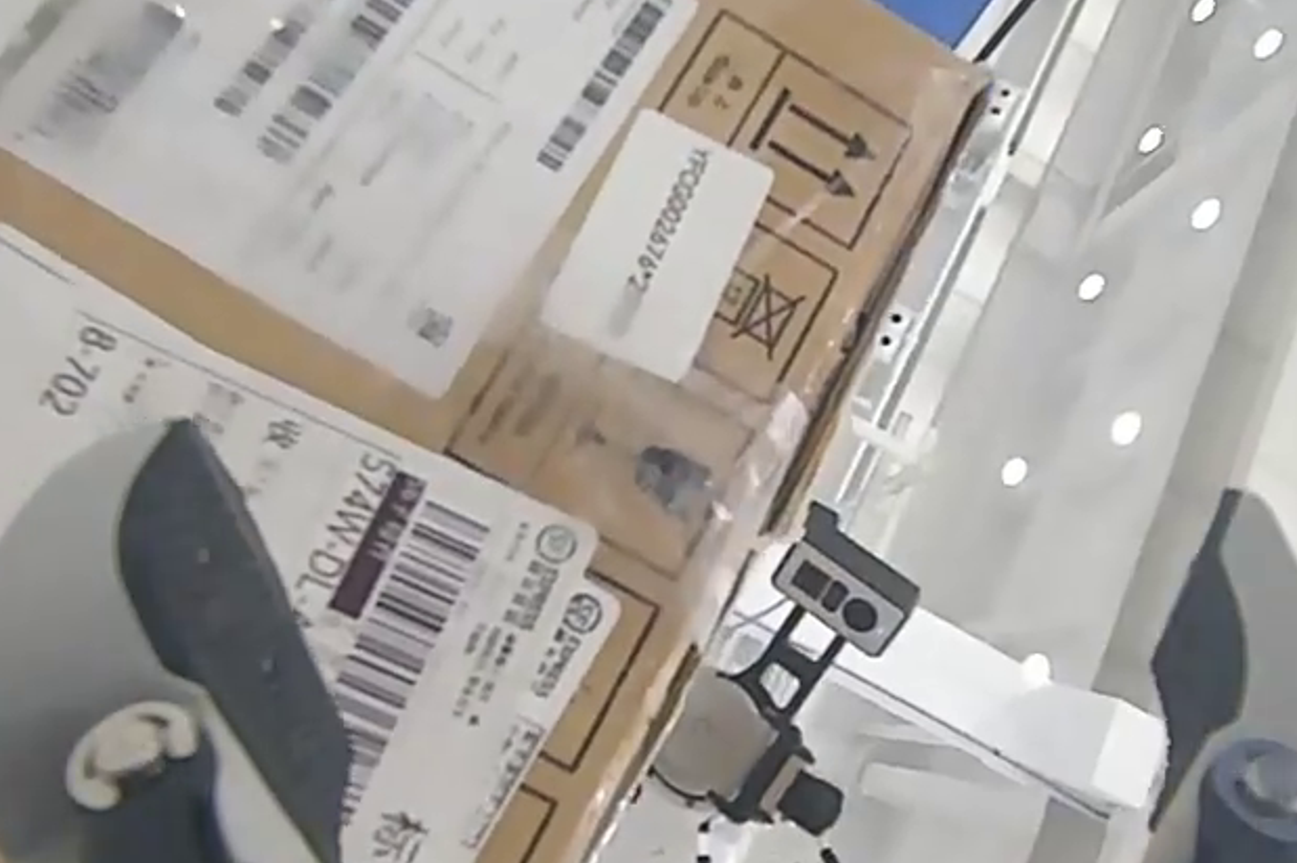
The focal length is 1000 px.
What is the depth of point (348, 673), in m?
0.163
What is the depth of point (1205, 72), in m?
6.293
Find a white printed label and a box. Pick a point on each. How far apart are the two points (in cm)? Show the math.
White printed label: at (654, 256), depth ≈ 19.7 cm
Box: at (430, 149), depth ≈ 18.5 cm
Difference across the image ≈ 4.5 cm
Depth difference = 19.7 - 18.5 = 1.2 cm
Straight-line distance = √(difference across the image² + depth difference²) = √(4.5² + 1.2²) = 4.7 cm
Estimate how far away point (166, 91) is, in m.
0.177
